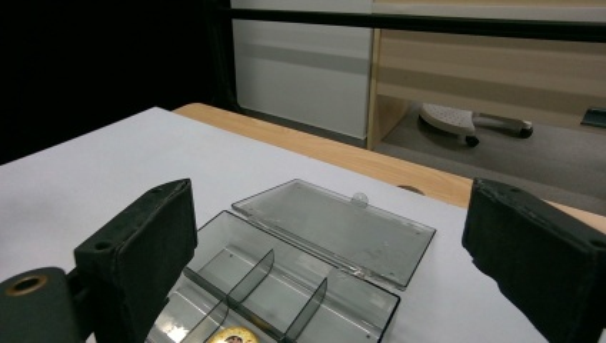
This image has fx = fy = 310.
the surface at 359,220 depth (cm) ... 34.5
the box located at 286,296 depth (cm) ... 27.3
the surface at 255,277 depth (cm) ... 27.5
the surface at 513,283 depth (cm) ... 7.8
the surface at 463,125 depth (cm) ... 164.1
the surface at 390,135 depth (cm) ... 178.4
